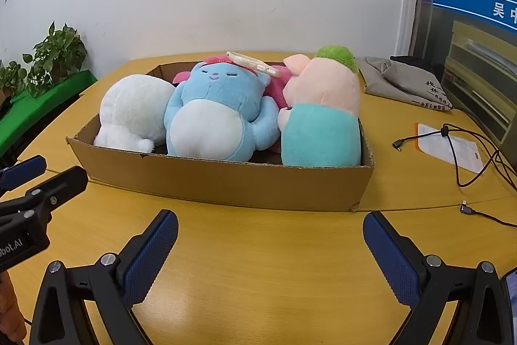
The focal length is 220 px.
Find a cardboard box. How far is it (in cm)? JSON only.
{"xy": [260, 183], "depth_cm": 25.0}
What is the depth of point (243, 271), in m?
0.21
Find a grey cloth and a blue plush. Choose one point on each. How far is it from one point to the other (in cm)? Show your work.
Grey cloth: pixel (392, 79), depth ≈ 57.2 cm
Blue plush: pixel (313, 129), depth ≈ 24.3 cm
Offset in the image plane ≈ 36.1 cm
Depth offset = 57.2 - 24.3 = 32.9 cm
Total distance = √(offset in the image plane² + depth offset²) = √(36.1² + 32.9²) = 48.8 cm
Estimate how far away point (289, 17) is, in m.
0.81
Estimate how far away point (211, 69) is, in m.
0.29
